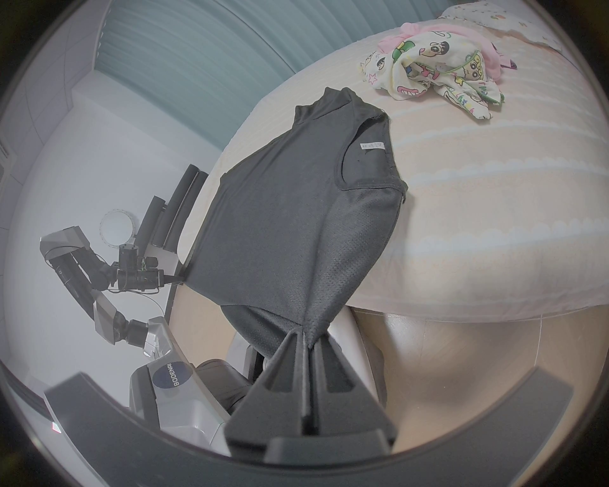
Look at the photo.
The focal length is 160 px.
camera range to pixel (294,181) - 27.4 centimetres
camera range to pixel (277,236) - 24.8 centimetres
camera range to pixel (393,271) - 14.7 centimetres
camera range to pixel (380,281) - 15.8 centimetres
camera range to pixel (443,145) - 14.3 centimetres
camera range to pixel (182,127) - 170.9 centimetres
